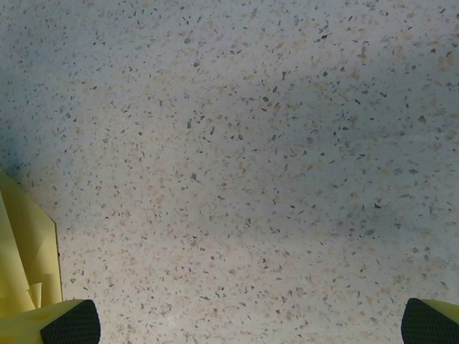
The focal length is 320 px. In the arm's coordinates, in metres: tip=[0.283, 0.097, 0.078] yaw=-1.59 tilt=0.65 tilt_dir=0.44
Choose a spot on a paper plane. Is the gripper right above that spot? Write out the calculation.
Paper plane: at (14, 252)
Where the gripper would land: (296, 282)
Gap right in the image ≈ -0.177 m
Gap up in the image ≈ 0.014 m
Image right, in the arm's axes = (cos(yaw), sin(yaw)) = (cos(-1.59), sin(-1.59)) = (-0.019, -1.000)
Image up, in the arm's axes = (-sin(yaw), cos(yaw)) = (1.000, -0.019)
Move = gap right × image right + gap up × image up = -0.177 × (-0.019, -1.000) + 0.014 × (1.000, -0.019) = (0.017, 0.177) m
Goal = tip + move = (0.283, 0.097) + (0.017, 0.177) = (0.300, 0.274) m
Distance to move = √(0.017² + 0.177²) = 0.178 m
Lined up (within 0.02 m)? 0.178 ≥ 0.02, so no
